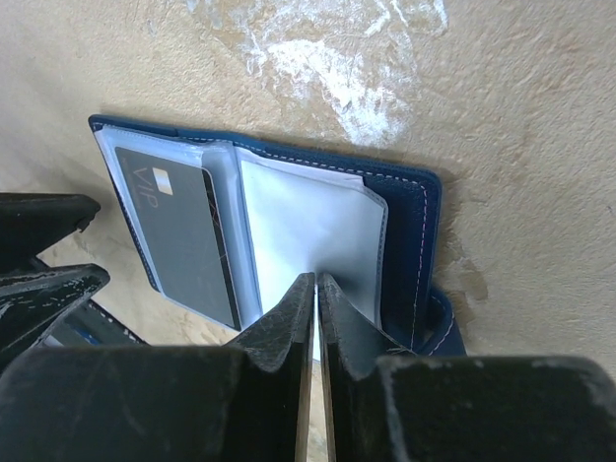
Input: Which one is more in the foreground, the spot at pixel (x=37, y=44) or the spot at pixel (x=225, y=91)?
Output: the spot at pixel (x=225, y=91)
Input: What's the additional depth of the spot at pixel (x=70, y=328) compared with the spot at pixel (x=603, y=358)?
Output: approx. 26.6cm
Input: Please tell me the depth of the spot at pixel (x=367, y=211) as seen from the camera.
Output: approx. 12.1cm
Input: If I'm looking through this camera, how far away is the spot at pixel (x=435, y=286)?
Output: approx. 12.8cm
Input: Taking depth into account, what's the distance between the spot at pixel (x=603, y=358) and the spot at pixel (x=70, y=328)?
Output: approx. 41.5cm
